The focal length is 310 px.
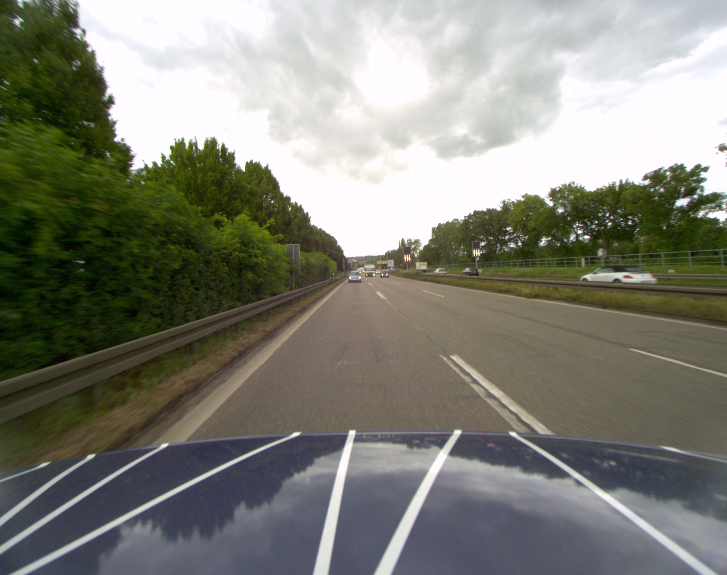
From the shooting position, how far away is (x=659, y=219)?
1186 inches

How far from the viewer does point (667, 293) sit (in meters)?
9.79

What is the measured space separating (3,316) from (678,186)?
39892 millimetres

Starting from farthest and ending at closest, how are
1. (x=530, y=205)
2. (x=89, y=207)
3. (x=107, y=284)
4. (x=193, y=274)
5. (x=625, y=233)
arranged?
(x=530, y=205), (x=625, y=233), (x=193, y=274), (x=107, y=284), (x=89, y=207)

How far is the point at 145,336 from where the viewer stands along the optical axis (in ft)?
14.4

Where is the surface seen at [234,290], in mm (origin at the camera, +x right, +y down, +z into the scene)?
(-3715, 74, 8810)

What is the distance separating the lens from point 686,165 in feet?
94.2

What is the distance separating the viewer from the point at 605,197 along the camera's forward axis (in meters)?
36.0

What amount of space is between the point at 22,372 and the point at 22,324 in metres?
0.49

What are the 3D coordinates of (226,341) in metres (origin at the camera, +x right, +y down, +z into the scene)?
(-3.05, 1.19, 6.88)

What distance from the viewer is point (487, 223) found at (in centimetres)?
6736

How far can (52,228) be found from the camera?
3250mm

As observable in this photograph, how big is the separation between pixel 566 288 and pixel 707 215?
1022 inches

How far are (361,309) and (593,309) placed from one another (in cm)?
854

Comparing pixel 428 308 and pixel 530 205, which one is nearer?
pixel 428 308

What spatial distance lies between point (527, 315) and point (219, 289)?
372 inches

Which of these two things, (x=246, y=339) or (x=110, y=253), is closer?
(x=110, y=253)

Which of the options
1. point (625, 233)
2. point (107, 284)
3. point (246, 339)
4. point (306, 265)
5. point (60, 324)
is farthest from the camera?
point (625, 233)

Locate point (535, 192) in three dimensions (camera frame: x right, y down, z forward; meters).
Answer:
(28.12, -15.72, 51.87)

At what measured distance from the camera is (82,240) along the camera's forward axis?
11.8 feet

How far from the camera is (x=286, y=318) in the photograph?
10.5m

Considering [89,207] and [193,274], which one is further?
[193,274]

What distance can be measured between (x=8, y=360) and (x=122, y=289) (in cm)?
130
